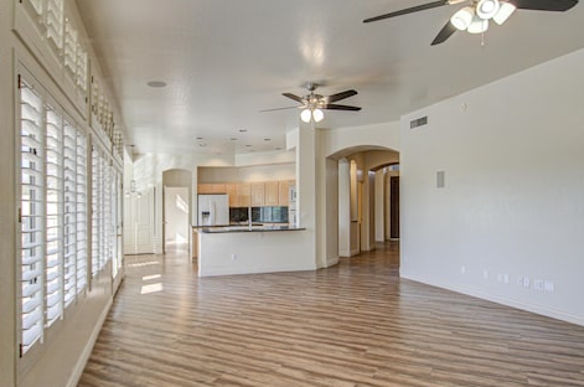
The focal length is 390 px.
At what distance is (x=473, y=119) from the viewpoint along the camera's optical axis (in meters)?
6.28

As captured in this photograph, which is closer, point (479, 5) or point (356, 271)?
point (479, 5)

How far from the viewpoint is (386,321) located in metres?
4.95

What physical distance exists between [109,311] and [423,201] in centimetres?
550

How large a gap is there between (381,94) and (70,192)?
16.1 feet

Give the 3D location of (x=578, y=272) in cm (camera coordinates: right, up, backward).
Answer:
(330, -90, -497)

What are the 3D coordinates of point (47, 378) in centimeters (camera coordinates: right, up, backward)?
(-147, -111, -225)

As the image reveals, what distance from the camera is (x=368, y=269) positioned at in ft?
28.7

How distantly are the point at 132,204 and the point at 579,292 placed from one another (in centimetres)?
1018

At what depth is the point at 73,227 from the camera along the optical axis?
2.78 meters

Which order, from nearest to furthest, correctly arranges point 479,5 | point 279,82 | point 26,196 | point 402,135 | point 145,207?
1. point 26,196
2. point 479,5
3. point 279,82
4. point 402,135
5. point 145,207

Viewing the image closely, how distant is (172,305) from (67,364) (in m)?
2.83

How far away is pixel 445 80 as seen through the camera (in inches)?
224

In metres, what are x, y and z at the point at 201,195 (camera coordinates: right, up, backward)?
(-2.79, -0.05, -11.75)

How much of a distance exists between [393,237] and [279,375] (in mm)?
13051

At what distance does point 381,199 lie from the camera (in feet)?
45.4

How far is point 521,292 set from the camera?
5637 mm

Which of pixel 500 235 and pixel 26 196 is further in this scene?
pixel 500 235

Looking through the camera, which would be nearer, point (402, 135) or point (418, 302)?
point (418, 302)

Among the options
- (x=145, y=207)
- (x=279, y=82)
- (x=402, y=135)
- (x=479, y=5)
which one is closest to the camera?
(x=479, y=5)

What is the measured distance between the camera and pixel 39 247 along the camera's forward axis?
1.96 meters

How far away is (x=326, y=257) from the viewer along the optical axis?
8916 millimetres

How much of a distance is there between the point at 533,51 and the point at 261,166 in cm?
829
